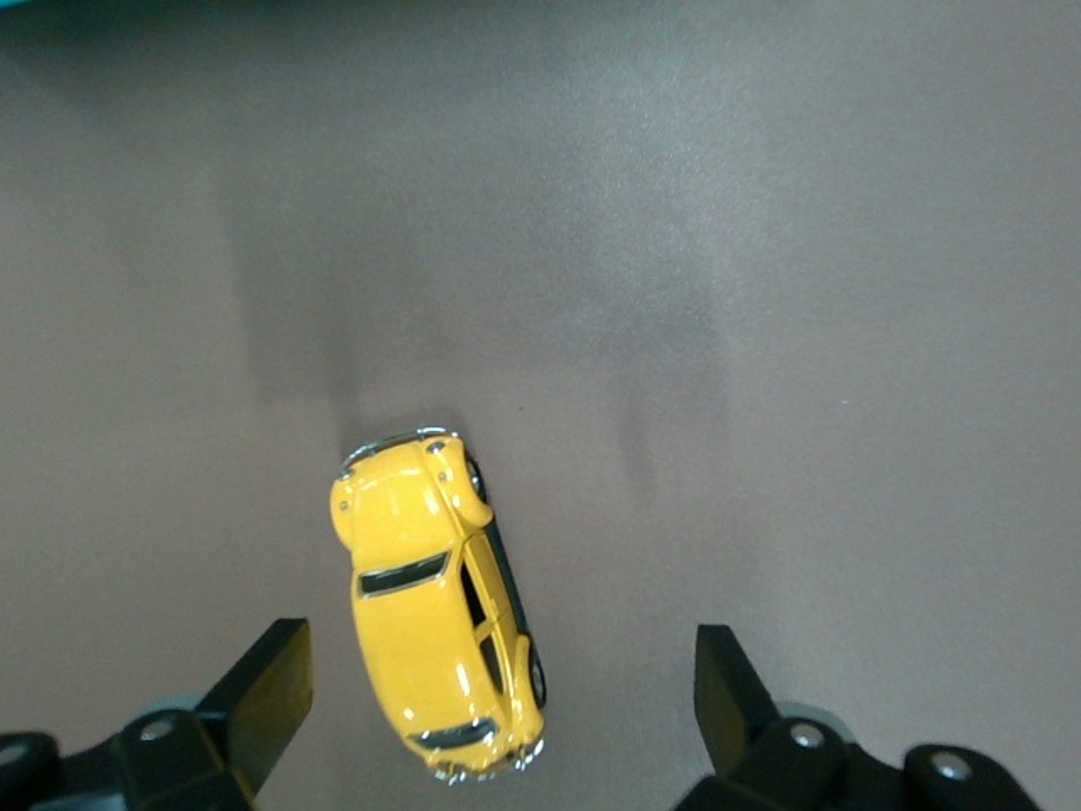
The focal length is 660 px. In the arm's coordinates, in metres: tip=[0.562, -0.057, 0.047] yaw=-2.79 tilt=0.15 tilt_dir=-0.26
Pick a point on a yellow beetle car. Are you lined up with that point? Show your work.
Yellow beetle car: pixel (456, 674)
Going straight down, the gripper lands at: (536, 596)
Offset right in the picture: about -0.019 m
Offset up in the picture: about -0.013 m
Picture right, in the arm's axes = (cos(yaw), sin(yaw)) = (cos(-2.79), sin(-2.79)) = (-0.939, -0.344)
Picture up, in the arm's axes = (-sin(yaw), cos(yaw)) = (0.344, -0.939)
Move = offset right * picture right + offset up * picture up = -0.019 * (-0.939, -0.344) + (-0.013) * (0.344, -0.939) = (0.013, 0.019) m
Target = tip + move = (0.562, -0.057) + (0.013, 0.019) = (0.575, -0.038) m
Distance to move = sqrt(0.013^2 + 0.019^2) = 0.023 m
Lined up (within 0.02 m)? 0.023 >= 0.02, so no
